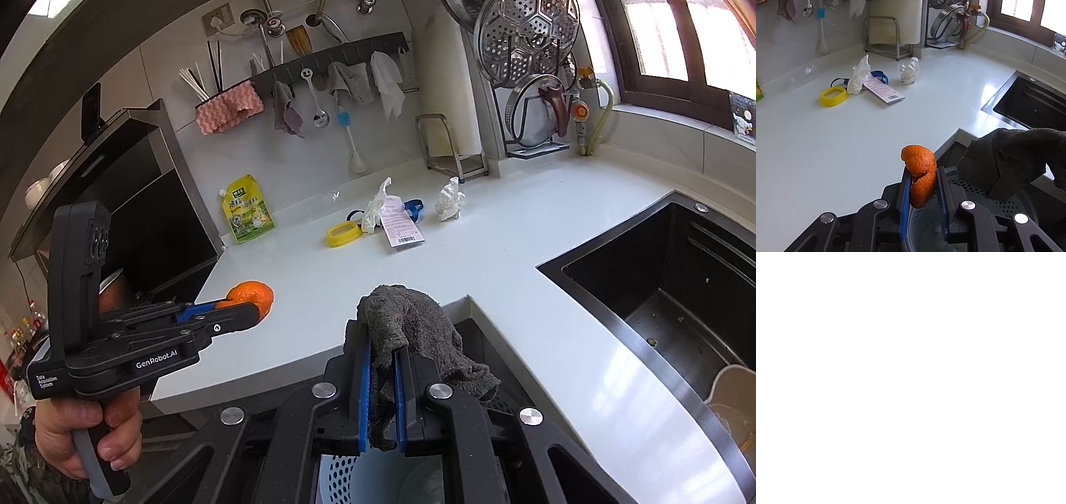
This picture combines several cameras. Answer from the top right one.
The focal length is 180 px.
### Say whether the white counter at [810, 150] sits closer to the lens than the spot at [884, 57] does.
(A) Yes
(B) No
A

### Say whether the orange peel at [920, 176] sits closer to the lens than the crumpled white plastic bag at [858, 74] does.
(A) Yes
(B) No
A

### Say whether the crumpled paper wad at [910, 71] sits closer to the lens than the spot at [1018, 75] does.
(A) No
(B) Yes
B

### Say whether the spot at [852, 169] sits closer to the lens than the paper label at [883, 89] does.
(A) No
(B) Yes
B

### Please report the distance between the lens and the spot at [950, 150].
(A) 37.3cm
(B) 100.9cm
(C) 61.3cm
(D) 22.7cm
A

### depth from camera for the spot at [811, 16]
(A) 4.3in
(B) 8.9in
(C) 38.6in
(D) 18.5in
D

